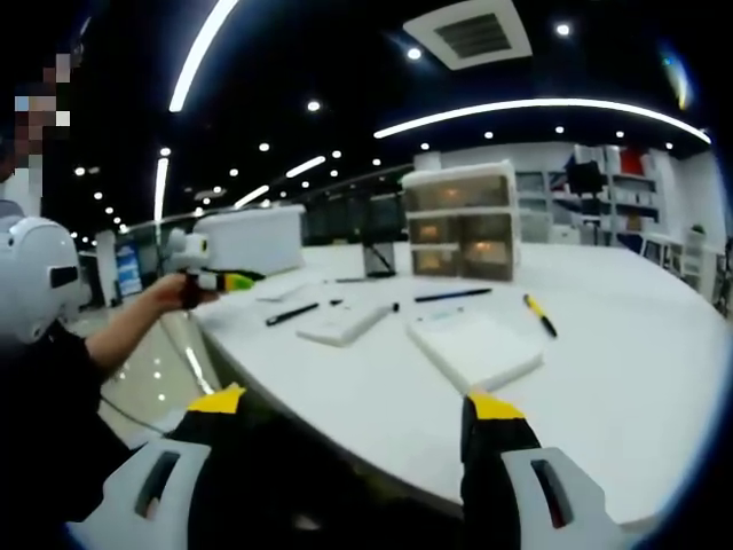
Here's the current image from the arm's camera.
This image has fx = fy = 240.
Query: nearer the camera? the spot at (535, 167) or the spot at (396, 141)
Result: the spot at (535, 167)
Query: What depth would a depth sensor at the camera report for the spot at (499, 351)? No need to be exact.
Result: ~0.2 m
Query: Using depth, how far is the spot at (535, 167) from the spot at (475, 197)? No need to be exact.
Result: ~5.2 m
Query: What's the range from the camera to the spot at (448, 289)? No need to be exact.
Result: ~0.4 m
